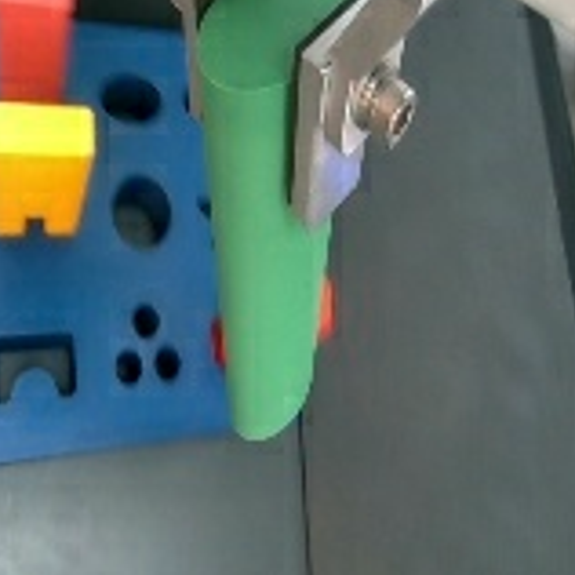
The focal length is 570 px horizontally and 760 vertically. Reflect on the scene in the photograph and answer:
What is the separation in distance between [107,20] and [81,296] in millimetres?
199

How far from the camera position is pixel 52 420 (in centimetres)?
34.7

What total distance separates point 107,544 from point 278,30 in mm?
346

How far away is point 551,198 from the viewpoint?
0.417m

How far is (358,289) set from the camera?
46.5cm

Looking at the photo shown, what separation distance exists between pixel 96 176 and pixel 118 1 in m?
0.137

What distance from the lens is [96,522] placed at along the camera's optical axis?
1.293ft

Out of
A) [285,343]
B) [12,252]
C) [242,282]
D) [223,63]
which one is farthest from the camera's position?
[12,252]

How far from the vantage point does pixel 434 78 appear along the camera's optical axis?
46.2 cm

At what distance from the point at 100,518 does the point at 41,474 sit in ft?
0.153

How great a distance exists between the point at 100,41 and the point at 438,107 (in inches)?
10.46

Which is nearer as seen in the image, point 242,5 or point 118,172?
point 242,5

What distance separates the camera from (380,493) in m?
0.436

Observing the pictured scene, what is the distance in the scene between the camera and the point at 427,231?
44.8cm

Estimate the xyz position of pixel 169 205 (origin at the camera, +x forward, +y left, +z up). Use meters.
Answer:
(0.408, 0.087, 0.045)

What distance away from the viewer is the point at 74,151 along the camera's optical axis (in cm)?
28.1

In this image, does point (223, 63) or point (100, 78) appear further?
point (100, 78)

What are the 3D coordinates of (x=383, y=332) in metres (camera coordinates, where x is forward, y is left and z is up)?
(0.451, -0.074, -0.026)

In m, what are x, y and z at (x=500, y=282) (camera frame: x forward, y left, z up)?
(0.422, -0.153, 0.003)

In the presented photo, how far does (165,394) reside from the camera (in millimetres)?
380

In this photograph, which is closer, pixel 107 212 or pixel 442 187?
pixel 107 212

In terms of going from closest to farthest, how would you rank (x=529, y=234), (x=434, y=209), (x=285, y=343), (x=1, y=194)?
(x=285, y=343) → (x=1, y=194) → (x=529, y=234) → (x=434, y=209)

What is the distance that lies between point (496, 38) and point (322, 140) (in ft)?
1.245
